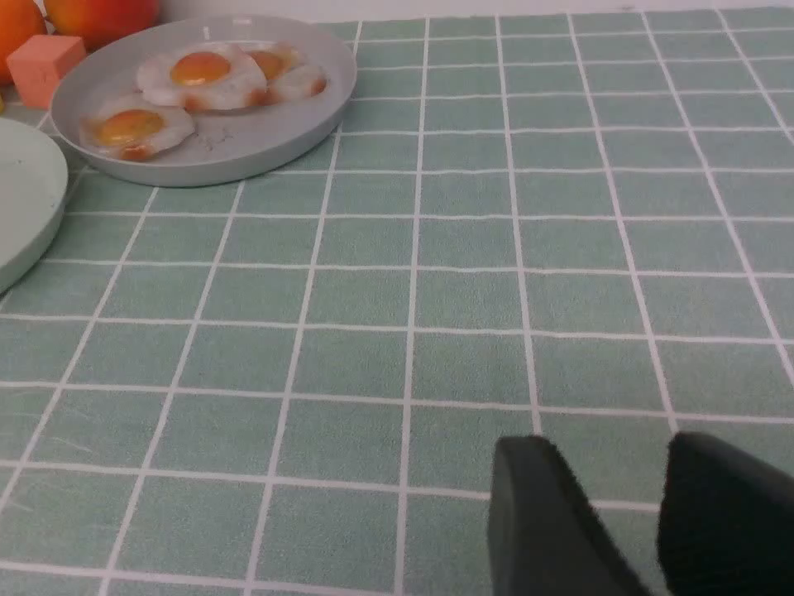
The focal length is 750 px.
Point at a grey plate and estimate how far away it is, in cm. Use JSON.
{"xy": [245, 143], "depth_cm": 43.5}
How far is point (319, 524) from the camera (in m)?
0.258
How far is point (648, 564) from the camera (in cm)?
23.7
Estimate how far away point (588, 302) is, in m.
0.321
